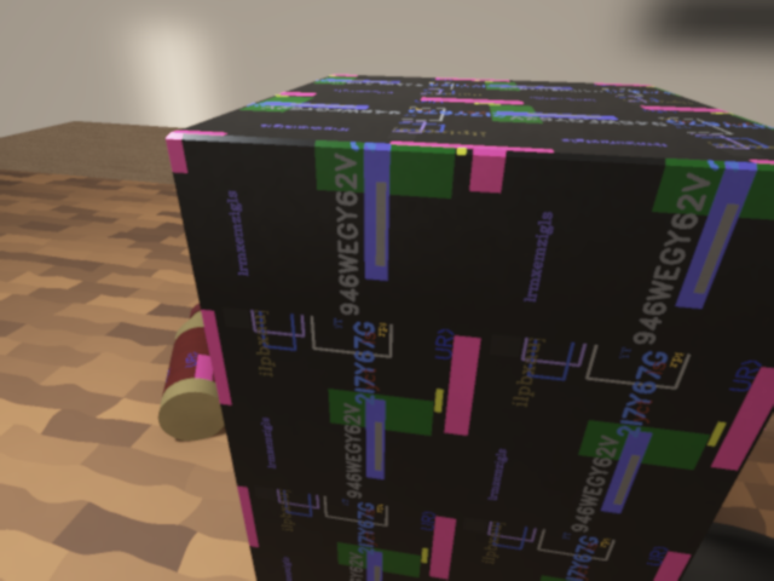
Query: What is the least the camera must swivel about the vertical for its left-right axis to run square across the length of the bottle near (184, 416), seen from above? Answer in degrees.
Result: 15
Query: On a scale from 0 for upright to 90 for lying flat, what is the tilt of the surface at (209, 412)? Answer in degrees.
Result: 0
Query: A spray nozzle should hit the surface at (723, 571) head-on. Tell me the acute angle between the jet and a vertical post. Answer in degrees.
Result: 23
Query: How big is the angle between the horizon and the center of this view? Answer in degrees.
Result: 29
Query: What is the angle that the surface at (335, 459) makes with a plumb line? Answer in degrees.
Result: 0
